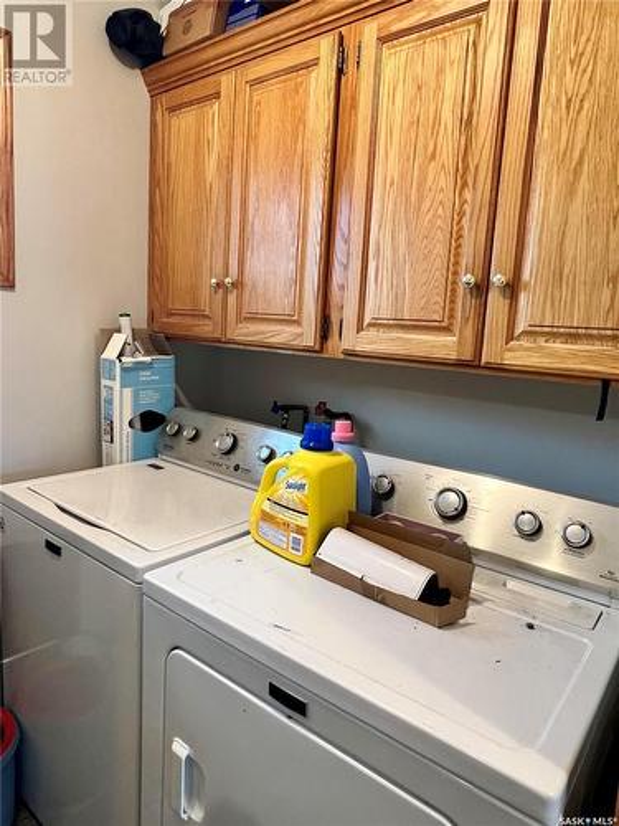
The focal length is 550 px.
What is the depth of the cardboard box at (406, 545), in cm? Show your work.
Opposite edges: (316, 555), (463, 618)
Physical span ≈ 31.5 cm
Span in pixels = √((463 − 316)² + (618 − 555)²) = 160 px
Distance = focal length × physical span / span in pixels = 550 × 31.5 / 160 = 108.3 cm
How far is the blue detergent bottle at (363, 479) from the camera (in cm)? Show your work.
Opposite edges: (336, 419), (371, 513)
Physical span ≈ 26.0 cm
Span in pixels = √((371 − 336)² + (513 − 419)²) = 100 px
Distance = focal length × physical span / span in pixels = 550 × 26.0 / 100 = 143.0 cm
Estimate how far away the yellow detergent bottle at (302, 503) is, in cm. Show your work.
Opposite edges: (344, 452), (259, 545)
Physical span ≈ 28.3 cm
Span in pixels = √((344 − 259)² + (545 − 452)²) = 126 px
Distance = focal length × physical span / span in pixels = 550 × 28.3 / 126 = 123.5 cm
